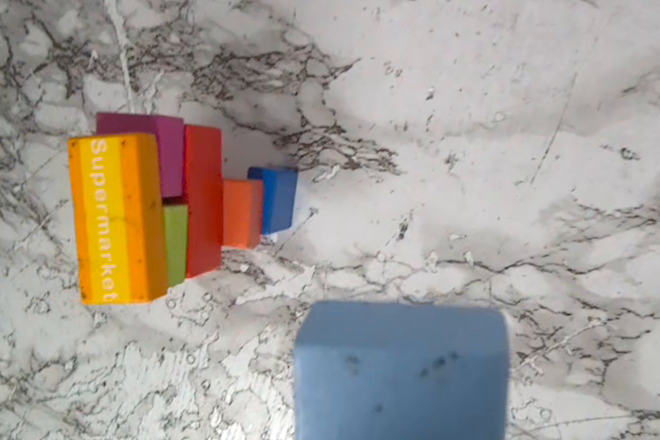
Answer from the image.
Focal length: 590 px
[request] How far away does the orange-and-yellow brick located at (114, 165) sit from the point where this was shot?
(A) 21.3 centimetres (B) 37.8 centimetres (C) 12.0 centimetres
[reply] A
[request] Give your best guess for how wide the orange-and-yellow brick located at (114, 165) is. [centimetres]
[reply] 3.1 centimetres
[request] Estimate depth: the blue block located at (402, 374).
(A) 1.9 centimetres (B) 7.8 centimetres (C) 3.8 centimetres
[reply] B
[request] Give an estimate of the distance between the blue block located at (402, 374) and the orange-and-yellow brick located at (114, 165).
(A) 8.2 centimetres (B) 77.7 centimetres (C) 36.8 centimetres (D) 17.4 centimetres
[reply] D
